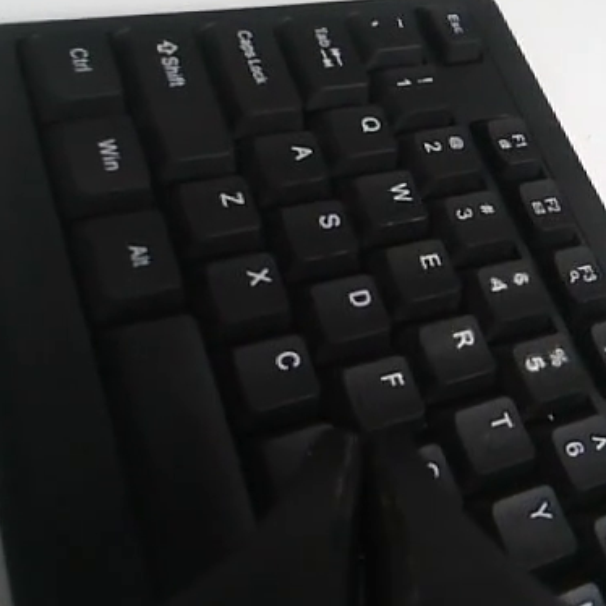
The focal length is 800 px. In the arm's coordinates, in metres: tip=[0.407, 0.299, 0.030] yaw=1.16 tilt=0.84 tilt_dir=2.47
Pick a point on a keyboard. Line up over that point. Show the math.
Keyboard: at (255, 229)
Spot straight below the gripper: (321, 555)
Gap right in the picture ≈ -0.016 m
Gap up in the picture ≈ 0.065 m
Picture right, in the arm's axes = (cos(yaw), sin(yaw)) = (cos(1.16), sin(1.16)) = (0.399, 0.917)
Picture up, in the arm's axes = (-sin(yaw), cos(yaw)) = (-0.917, 0.399)
Move = gap right · picture right + gap up · picture up = -0.016 · (0.399, 0.917) + 0.065 · (-0.917, 0.399) = (-0.066, 0.011) m
Goal = tip + move = (0.407, 0.299) + (-0.066, 0.011) = (0.341, 0.310) m
Distance to move = √((-0.066)² + 0.011²) = 0.067 m
Lined up before the move (within 0.02 m)? 0.067 ≥ 0.02, so no
